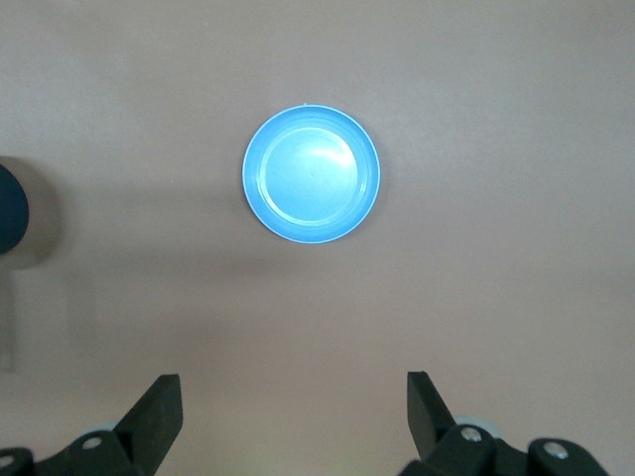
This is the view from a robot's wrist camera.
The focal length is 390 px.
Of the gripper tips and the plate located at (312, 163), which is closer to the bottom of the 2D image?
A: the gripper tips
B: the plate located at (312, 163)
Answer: A
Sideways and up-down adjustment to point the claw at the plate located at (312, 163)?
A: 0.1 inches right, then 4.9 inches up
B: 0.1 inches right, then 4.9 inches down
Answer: A
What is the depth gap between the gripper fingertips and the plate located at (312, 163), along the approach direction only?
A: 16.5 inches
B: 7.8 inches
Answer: A
